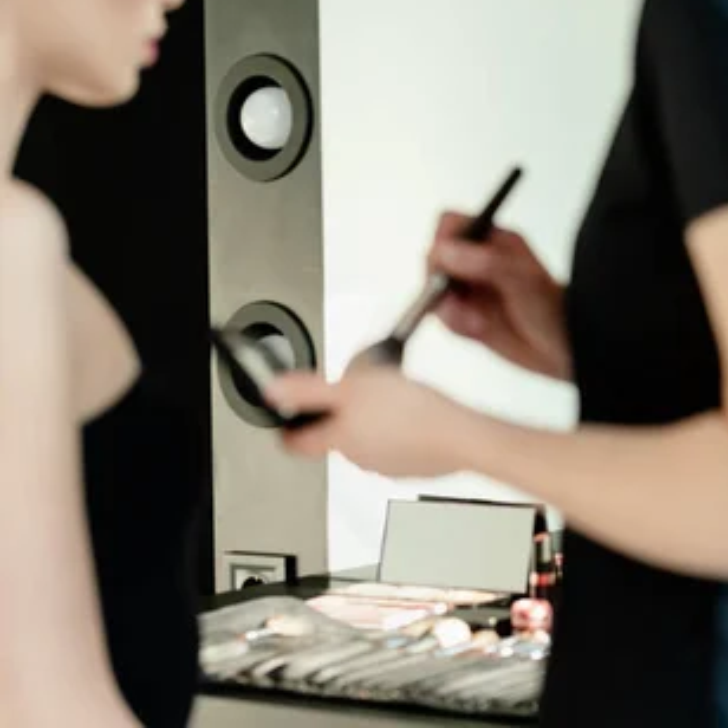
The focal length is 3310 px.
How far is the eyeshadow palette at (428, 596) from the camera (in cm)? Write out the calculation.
Opposite edges: (329, 588), (499, 602)
Real size ≈ 13.7 cm
Size in pixels = √((499 − 329)² + (602 − 588)²) = 171 px
Distance from the camera = focal length × real size ÷ size in pixels = 3310 × 13.7 ÷ 171 = 265.2 cm
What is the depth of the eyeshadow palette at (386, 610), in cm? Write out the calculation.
Opposite edges: (307, 600), (447, 611)
Real size ≈ 11.0 cm
Size in pixels = √((447 − 307)² + (611 − 600)²) = 140 px
Distance from the camera = focal length × real size ÷ size in pixels = 3310 × 11.0 ÷ 140 = 260.1 cm
